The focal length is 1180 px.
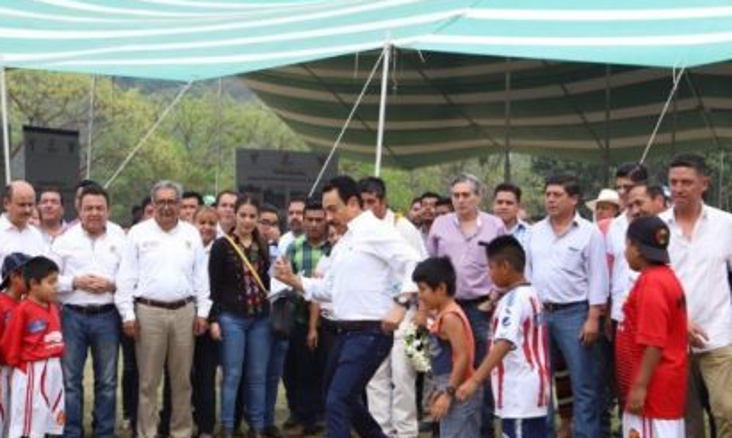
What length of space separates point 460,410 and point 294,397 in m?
3.15

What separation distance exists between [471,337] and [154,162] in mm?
38238

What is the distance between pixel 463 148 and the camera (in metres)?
17.1

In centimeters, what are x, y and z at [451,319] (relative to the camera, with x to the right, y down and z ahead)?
(40, 47, 556)

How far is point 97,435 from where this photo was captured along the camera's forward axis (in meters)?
7.52

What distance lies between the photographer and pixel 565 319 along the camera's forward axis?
24.9ft

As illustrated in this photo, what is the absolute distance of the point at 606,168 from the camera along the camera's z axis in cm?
1310

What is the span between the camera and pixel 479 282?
758 centimetres

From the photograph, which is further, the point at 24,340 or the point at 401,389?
the point at 401,389

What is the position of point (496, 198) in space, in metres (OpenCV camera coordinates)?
(0.88, -0.14, 8.08)

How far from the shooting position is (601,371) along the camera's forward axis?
7.75 m

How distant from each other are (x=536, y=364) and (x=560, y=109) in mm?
9353

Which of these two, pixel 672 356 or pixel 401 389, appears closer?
pixel 672 356

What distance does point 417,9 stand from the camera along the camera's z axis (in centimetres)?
1094

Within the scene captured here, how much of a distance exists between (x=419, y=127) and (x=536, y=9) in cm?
584

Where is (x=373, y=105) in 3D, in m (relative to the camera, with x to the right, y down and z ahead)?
(0.09, -1.48, 15.58)

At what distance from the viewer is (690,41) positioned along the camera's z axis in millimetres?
9037

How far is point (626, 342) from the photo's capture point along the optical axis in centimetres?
550

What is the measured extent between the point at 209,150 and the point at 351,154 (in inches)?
1189

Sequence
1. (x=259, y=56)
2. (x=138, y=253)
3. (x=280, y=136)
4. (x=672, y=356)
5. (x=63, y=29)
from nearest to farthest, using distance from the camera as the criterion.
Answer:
1. (x=672, y=356)
2. (x=138, y=253)
3. (x=259, y=56)
4. (x=63, y=29)
5. (x=280, y=136)

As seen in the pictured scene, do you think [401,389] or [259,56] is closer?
[401,389]

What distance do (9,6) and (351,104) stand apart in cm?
432

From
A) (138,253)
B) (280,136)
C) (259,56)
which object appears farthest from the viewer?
(280,136)
